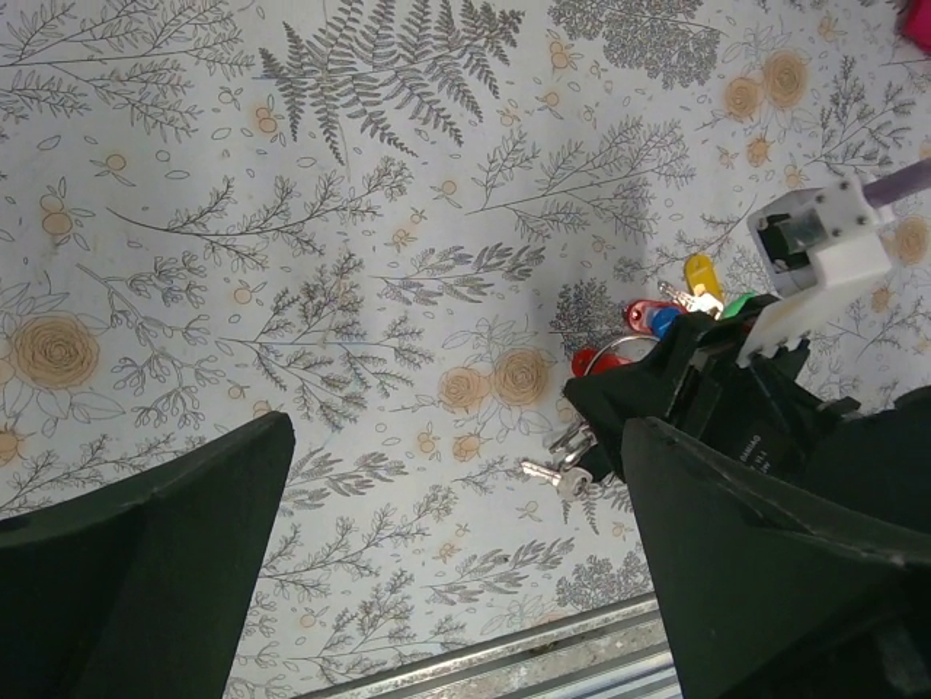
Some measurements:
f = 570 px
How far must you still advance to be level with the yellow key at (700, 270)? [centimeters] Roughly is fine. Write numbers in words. twenty-two centimetres
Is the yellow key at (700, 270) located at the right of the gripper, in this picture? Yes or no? yes
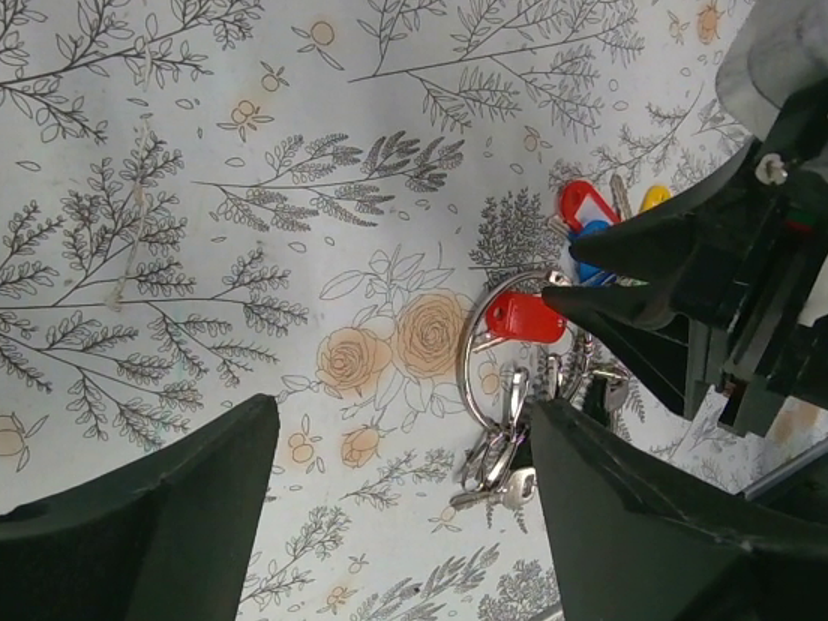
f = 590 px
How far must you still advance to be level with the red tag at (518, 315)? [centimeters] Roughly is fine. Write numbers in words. ten centimetres
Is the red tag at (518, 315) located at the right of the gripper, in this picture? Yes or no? yes
